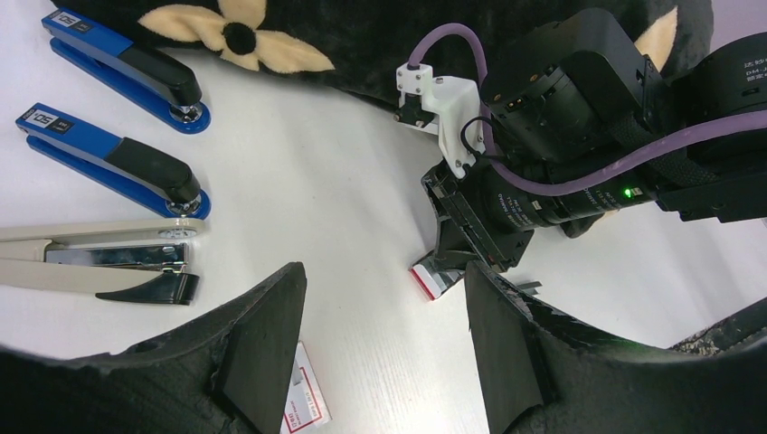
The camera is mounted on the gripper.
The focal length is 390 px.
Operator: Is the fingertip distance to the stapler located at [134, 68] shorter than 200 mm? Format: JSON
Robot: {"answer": false}
